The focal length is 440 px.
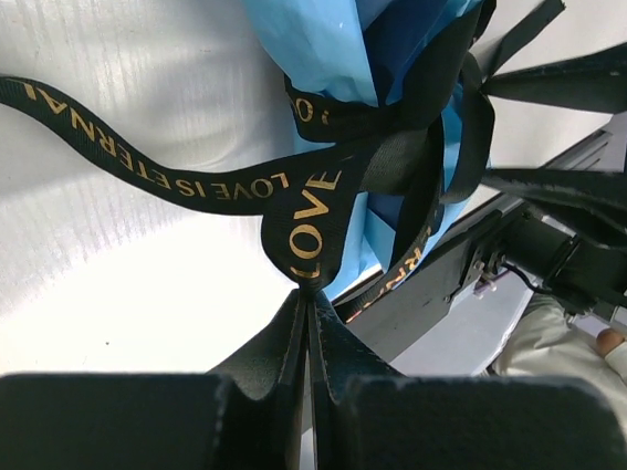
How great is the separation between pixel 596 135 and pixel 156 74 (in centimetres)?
71.4

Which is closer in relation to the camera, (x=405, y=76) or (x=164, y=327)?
(x=405, y=76)

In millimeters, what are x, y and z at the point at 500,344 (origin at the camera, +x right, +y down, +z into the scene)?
(436, 255, 1001)

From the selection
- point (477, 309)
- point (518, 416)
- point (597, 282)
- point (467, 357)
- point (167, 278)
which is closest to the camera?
point (518, 416)

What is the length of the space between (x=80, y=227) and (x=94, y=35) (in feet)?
0.222

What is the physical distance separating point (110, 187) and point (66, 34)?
5.3 cm

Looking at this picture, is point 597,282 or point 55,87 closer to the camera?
point 55,87

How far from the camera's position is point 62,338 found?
181 millimetres

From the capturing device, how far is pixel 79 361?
0.193 meters

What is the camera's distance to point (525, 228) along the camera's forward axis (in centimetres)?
51.8

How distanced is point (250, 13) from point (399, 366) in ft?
1.582

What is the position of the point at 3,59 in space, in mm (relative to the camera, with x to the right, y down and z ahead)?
(-87, -49, 121)

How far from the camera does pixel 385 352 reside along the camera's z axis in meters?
0.463

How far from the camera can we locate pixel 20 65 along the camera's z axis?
124mm

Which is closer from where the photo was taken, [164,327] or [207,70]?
[207,70]

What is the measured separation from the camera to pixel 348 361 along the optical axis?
8.5 cm

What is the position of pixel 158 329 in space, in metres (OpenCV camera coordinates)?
(-0.078, 0.048, 0.217)

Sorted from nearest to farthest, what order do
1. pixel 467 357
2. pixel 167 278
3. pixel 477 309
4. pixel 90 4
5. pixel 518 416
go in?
pixel 518 416 < pixel 90 4 < pixel 167 278 < pixel 477 309 < pixel 467 357

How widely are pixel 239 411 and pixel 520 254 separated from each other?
0.542 meters

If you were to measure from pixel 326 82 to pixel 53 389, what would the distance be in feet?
0.446

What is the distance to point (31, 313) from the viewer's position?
0.541 feet

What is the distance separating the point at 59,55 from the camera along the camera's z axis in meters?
0.130

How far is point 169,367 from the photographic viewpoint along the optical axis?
23.9 centimetres
